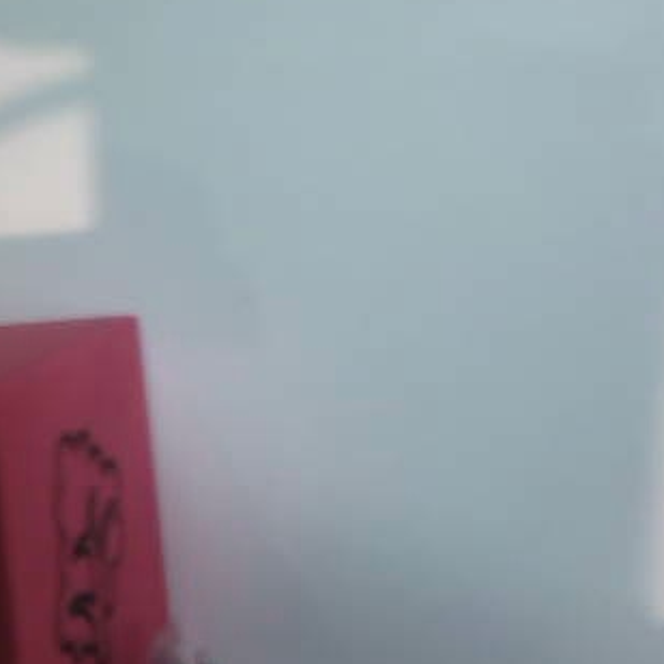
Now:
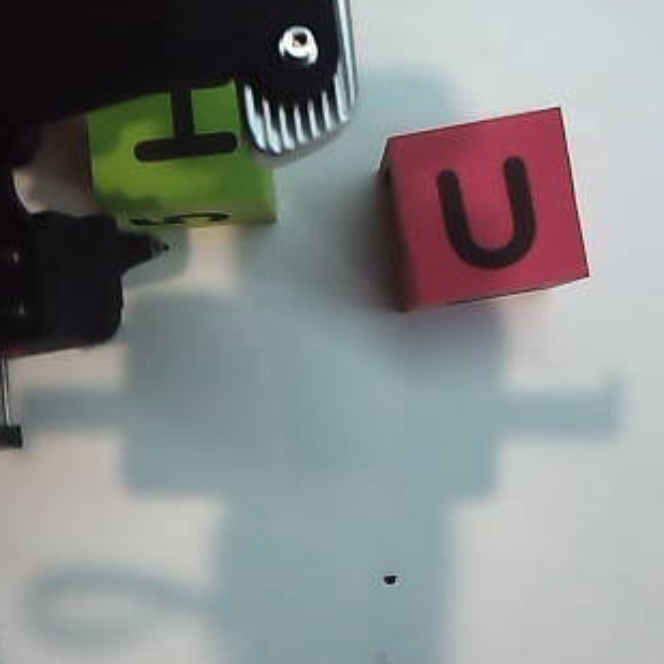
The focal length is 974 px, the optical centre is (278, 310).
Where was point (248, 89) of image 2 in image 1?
moved
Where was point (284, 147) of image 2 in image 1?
moved
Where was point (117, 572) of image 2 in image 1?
out of view
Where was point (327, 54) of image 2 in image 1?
moved
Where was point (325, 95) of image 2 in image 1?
moved
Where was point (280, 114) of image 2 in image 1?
moved
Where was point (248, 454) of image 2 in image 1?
out of view
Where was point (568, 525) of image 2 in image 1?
out of view
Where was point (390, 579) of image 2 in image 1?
out of view
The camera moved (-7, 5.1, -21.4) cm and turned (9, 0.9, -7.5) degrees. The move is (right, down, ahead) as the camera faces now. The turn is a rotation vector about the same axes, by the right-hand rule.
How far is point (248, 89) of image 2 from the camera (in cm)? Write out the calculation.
Same point in image 1: it moved, so can't triangulate
Depth by eye ≈ 17.8 cm
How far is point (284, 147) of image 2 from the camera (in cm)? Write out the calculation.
Same point in image 1: it moved, so can't triangulate
Depth by eye ≈ 18.1 cm
